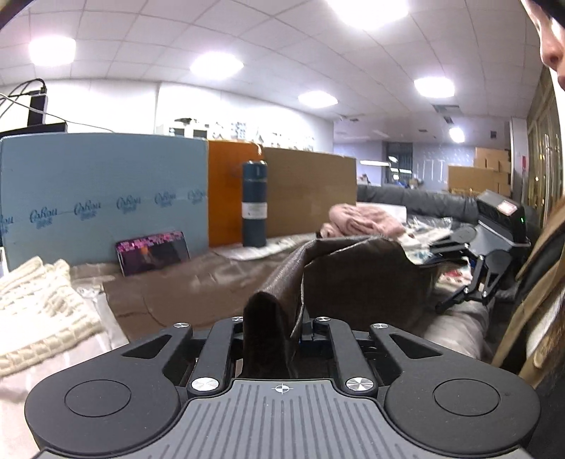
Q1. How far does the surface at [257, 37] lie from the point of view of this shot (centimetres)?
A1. 229.1cm or so.

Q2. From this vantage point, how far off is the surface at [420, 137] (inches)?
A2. 224.2in, roughly.

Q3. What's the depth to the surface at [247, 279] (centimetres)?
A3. Its depth is about 38.7cm.

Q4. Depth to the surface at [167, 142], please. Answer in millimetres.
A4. 470mm or so.

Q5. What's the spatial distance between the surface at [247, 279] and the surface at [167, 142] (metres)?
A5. ~0.326m

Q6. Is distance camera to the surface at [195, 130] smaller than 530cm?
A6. Yes.

